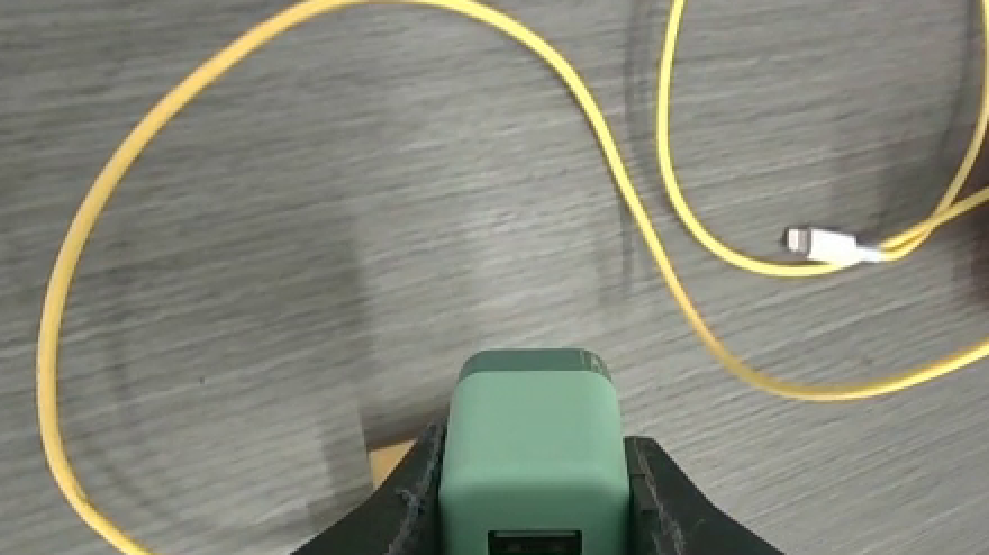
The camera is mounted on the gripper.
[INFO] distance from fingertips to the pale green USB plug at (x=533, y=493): 32 mm
